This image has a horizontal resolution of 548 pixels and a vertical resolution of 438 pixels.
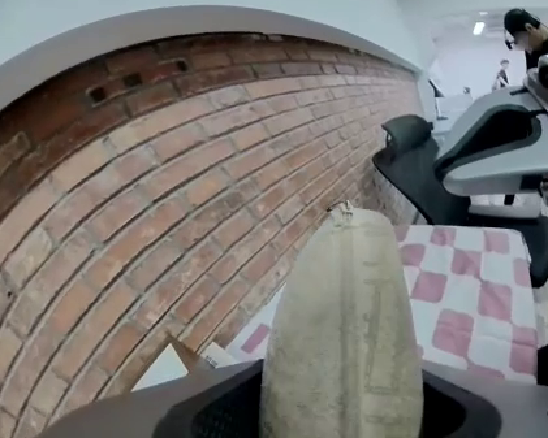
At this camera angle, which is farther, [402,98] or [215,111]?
[402,98]

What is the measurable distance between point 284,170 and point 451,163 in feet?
1.690

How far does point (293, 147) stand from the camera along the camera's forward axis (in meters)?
0.639

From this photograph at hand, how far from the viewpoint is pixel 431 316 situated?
0.245 meters

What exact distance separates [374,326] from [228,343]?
0.500m

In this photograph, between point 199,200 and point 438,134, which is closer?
point 199,200

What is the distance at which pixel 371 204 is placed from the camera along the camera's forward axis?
37.60 inches

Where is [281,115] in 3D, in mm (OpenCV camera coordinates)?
(13, -328, 615)

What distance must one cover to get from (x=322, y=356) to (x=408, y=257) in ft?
1.487

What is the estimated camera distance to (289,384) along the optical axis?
58 millimetres

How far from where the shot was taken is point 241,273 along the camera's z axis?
0.498 m

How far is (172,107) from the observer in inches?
16.71

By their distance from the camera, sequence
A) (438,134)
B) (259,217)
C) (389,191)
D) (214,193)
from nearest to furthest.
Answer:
(214,193), (259,217), (389,191), (438,134)

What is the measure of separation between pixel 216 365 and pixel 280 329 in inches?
12.57

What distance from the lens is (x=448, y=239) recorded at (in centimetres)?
36.4

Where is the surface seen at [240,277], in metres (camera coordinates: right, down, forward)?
(-0.090, 0.145, 0.494)

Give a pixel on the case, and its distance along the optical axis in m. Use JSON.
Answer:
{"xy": [340, 356], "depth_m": 0.055}

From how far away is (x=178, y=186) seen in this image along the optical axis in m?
0.430
